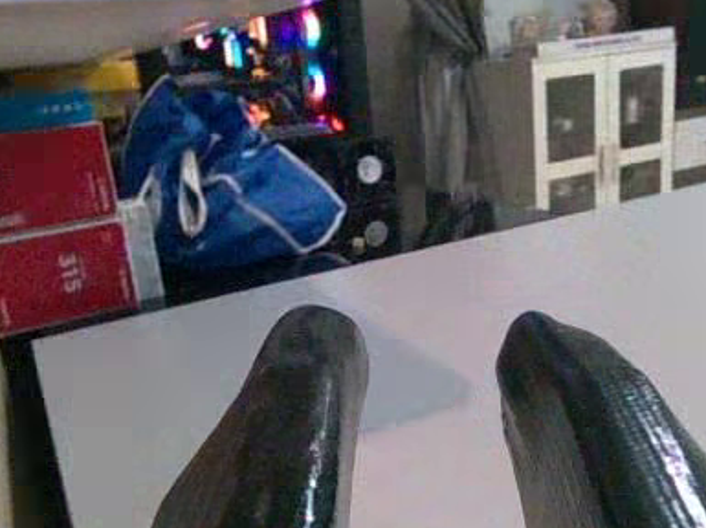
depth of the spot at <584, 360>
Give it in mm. 77
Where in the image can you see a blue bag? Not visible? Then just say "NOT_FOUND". <220, 198>
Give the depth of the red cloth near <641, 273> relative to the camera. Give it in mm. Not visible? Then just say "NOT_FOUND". NOT_FOUND
